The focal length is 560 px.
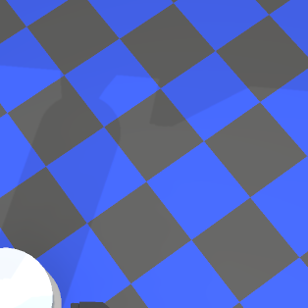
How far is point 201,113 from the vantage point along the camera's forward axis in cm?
14.8

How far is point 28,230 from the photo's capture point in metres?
0.135

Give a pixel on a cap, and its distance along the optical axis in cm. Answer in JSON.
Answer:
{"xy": [11, 297], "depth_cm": 11.0}

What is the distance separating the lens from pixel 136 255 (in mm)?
135

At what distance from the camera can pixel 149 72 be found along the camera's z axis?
151mm

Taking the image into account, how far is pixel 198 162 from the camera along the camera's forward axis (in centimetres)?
14.3
